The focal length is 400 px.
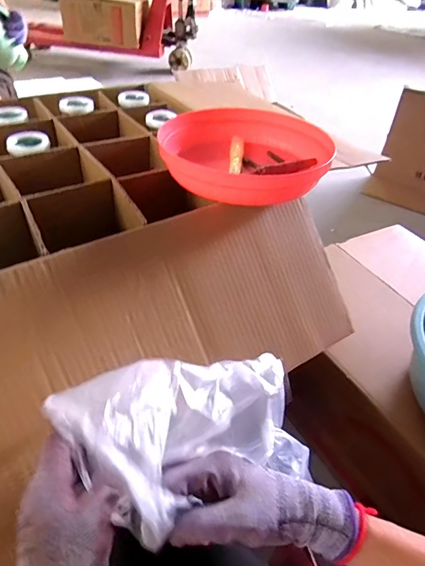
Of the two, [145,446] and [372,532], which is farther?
[372,532]

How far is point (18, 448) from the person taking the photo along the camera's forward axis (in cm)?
35.1

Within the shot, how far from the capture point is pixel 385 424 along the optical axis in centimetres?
68.5

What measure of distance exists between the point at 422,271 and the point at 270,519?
0.906m

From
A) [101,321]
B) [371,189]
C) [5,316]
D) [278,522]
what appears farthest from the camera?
[371,189]

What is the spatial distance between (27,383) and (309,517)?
0.264 metres

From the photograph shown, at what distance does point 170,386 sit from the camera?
0.313 metres

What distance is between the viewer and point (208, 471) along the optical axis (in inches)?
11.77

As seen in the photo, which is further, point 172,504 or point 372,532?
point 372,532

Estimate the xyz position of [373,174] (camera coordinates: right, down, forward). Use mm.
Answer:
(868, -589, 2160)

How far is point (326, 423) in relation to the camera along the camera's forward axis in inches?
31.30

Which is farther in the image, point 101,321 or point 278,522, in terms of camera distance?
point 101,321

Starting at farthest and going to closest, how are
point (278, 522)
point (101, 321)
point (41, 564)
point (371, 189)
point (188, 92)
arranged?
point (371, 189) > point (188, 92) > point (101, 321) > point (278, 522) > point (41, 564)

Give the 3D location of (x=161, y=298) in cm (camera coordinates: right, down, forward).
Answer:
(-5.5, 1.6, 43.0)

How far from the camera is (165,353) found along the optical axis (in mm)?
426

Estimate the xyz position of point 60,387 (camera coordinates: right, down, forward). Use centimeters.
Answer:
(-14.2, 9.8, 37.5)

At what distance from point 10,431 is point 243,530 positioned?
0.706ft

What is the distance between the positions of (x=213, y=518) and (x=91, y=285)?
0.765 ft

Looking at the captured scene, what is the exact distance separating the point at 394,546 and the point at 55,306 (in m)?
0.346

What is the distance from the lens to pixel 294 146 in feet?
1.909

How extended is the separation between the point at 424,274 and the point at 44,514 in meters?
0.998

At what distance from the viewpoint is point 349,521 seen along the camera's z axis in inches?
12.01

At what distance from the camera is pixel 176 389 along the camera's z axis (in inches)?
12.43
